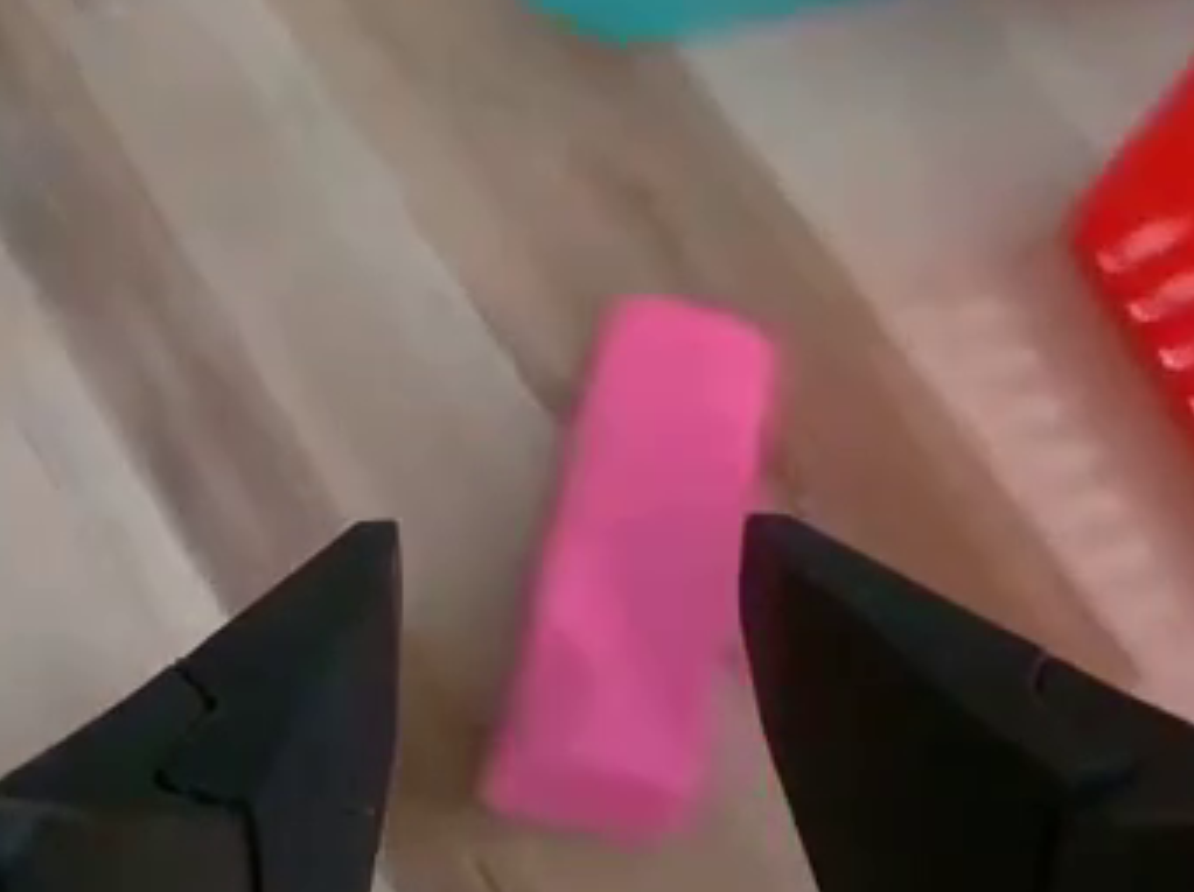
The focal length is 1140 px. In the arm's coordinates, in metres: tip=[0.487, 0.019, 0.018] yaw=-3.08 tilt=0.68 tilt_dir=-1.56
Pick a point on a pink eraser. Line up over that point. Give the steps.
Pink eraser: at (635, 568)
Going straight down, the gripper lands at: (575, 576)
Error right in the picture ≈ 0.006 m
Error up in the picture ≈ 0.001 m
Picture right, in the arm's axes = (cos(yaw), sin(yaw)) = (cos(-3.08), sin(-3.08)) = (-0.998, -0.062)
Picture up, in the arm's axes = (-sin(yaw), cos(yaw)) = (0.062, -0.998)
Move = error right × picture right + error up × picture up = 0.006 × (-0.998, -0.062) + 0.001 × (0.062, -0.998) = (-0.006, -0.001) m
Goal = tip + move = (0.487, 0.019) + (-0.006, -0.001) = (0.481, 0.018) m
Distance to move = √((-0.006)² + (-0.001)²) = 0.006 m
Already lined up (within 0.02 m)? 0.006 < 0.02, so yes
